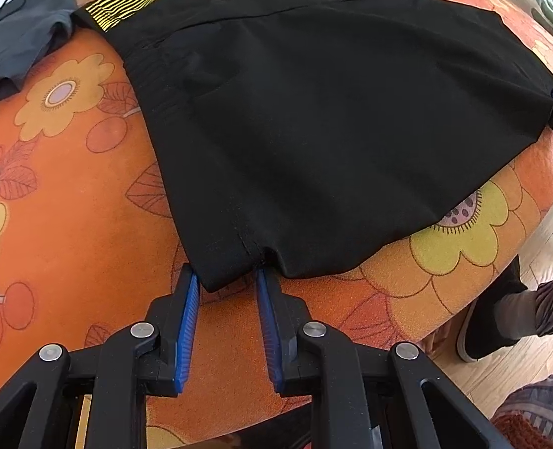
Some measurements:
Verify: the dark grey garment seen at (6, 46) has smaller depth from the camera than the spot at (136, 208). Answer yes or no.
No.

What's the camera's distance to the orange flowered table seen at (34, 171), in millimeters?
163 millimeters.

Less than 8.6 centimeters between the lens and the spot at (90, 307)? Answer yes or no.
No.

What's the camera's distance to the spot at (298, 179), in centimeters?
14.1 centimeters.

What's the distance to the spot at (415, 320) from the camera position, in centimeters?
12.9 centimeters.

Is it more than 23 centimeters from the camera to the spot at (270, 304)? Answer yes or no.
No.

